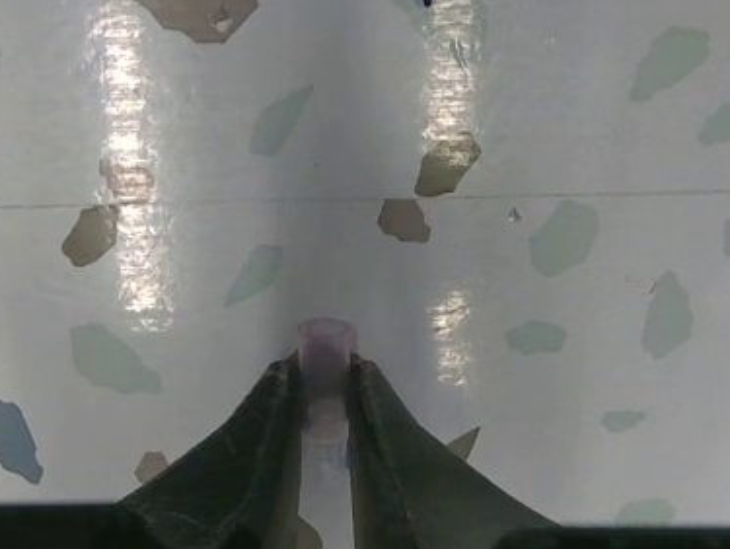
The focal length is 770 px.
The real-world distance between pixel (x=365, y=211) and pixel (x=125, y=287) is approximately 48 mm.
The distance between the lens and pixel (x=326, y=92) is 137 mm.
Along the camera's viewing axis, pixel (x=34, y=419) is 152 mm out.
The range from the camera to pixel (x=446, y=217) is 144 mm.
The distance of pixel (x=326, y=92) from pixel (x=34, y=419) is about 87 mm.
